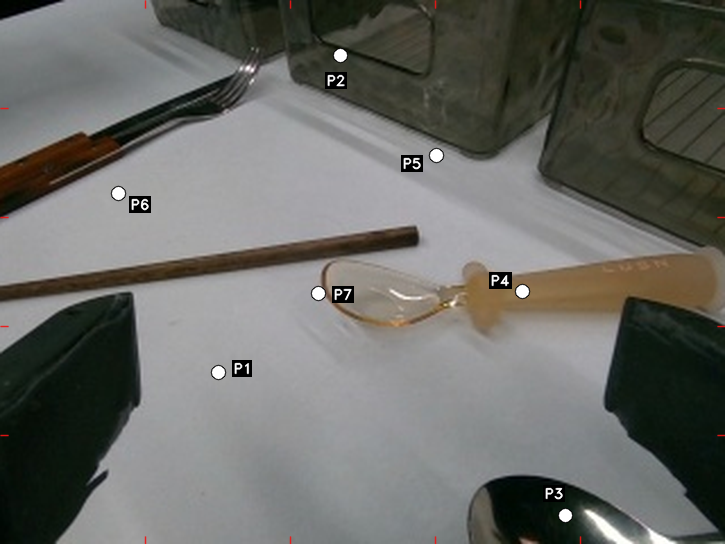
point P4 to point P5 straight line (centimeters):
10
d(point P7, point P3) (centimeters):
10
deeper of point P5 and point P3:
point P5
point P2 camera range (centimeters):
26
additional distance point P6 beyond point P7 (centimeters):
5
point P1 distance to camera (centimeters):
16
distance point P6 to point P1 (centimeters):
13
